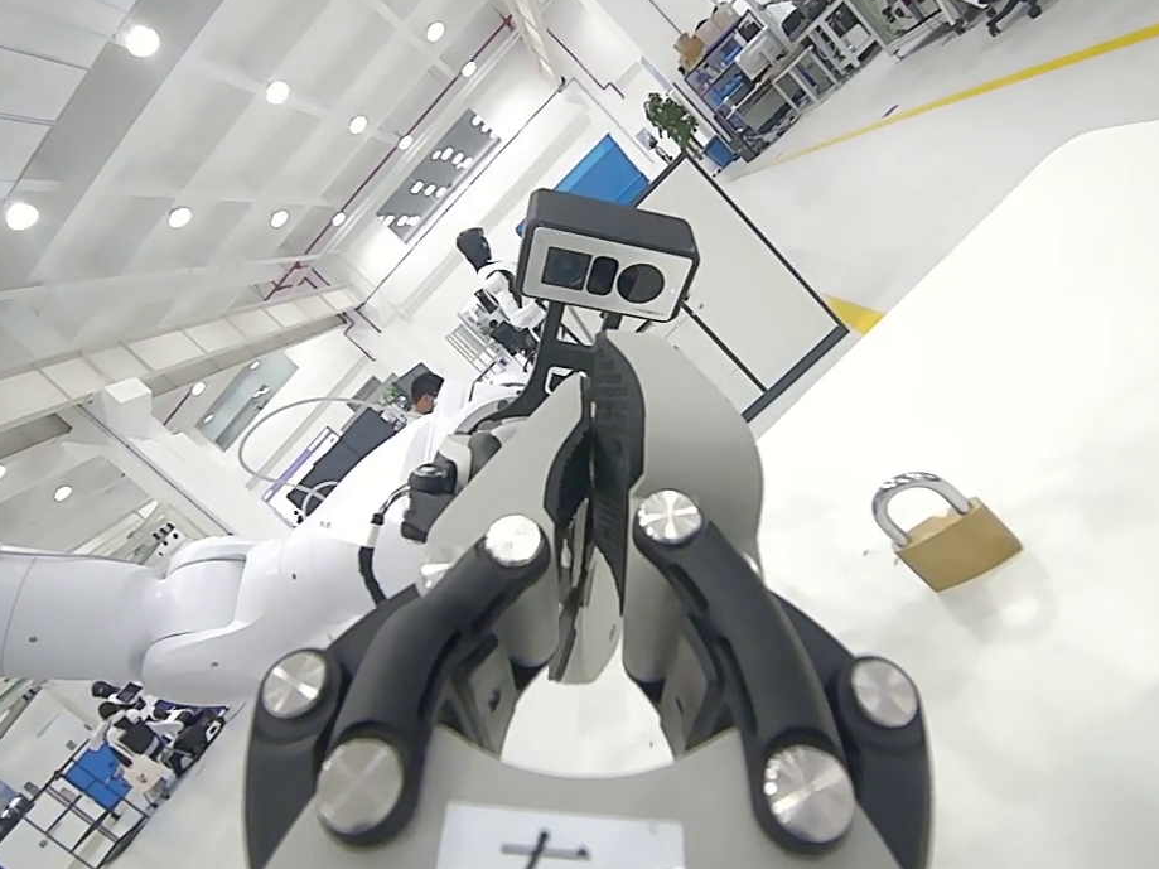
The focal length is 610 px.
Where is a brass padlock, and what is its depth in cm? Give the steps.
Pixel: (945, 539)
Edges: (905, 564), (971, 498)
Apparent size = √((971 - 905)² + (564 - 498)²) = 93 px
Physical size ≈ 4.2 cm
Distance from the camera = focal length · physical size / apparent size = 610 · 4.2 / 93 = 27.5 cm
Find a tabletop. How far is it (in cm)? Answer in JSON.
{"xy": [1139, 348], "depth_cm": 27.6}
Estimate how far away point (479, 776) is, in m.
0.060
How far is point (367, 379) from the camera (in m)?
5.421
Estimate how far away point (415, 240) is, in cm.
539.6
